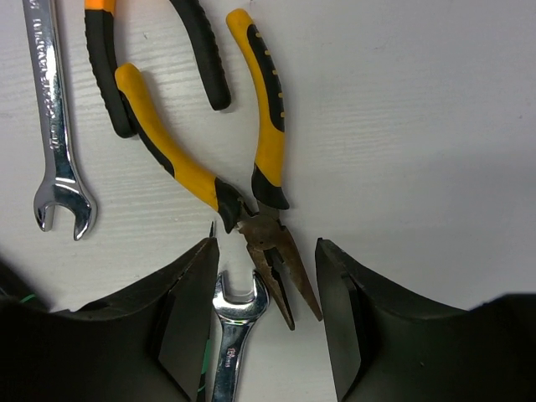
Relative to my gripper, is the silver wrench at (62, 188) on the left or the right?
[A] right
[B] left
[B]
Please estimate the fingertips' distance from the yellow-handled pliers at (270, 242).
0.5 inches.
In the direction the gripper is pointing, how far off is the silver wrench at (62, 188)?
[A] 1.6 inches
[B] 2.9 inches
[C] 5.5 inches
[A]
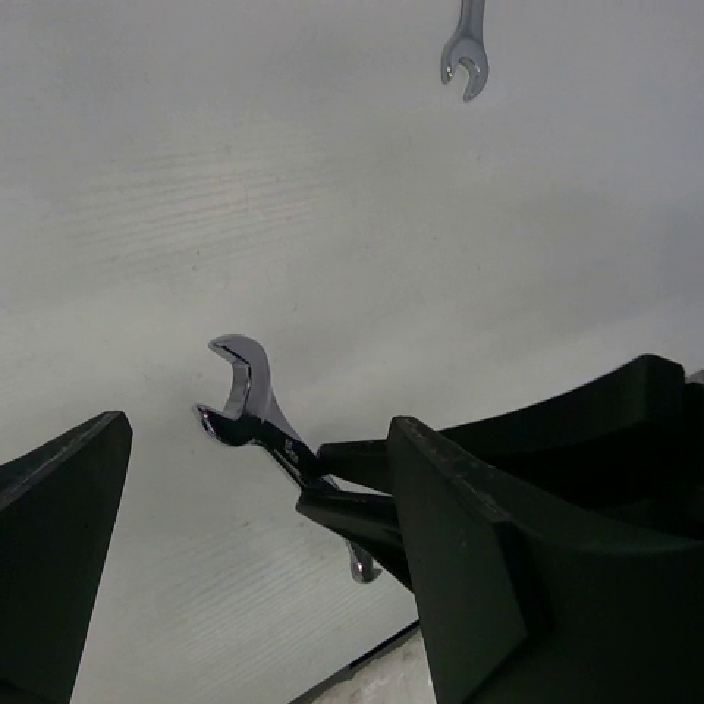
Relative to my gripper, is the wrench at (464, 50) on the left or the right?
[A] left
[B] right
[B]
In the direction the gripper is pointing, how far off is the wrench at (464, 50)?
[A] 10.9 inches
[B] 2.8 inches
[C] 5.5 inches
[A]
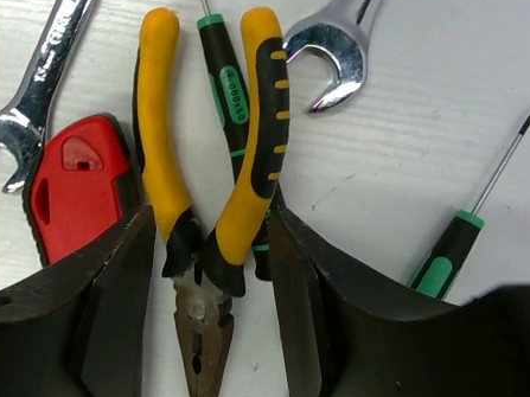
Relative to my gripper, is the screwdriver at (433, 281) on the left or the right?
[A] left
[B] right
[B]
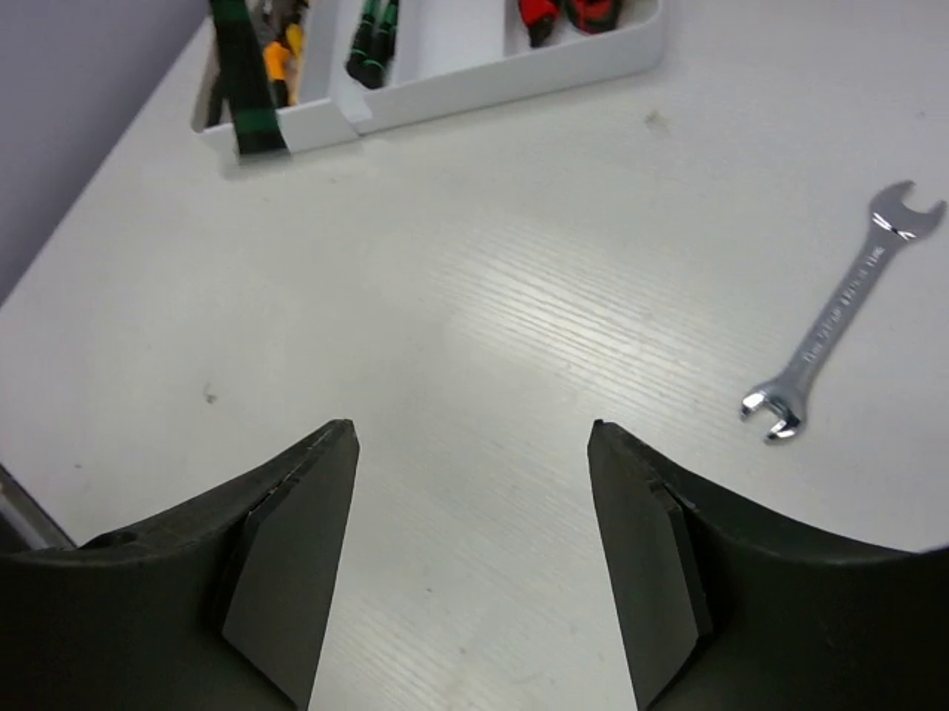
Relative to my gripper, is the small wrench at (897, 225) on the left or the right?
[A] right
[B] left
[A]
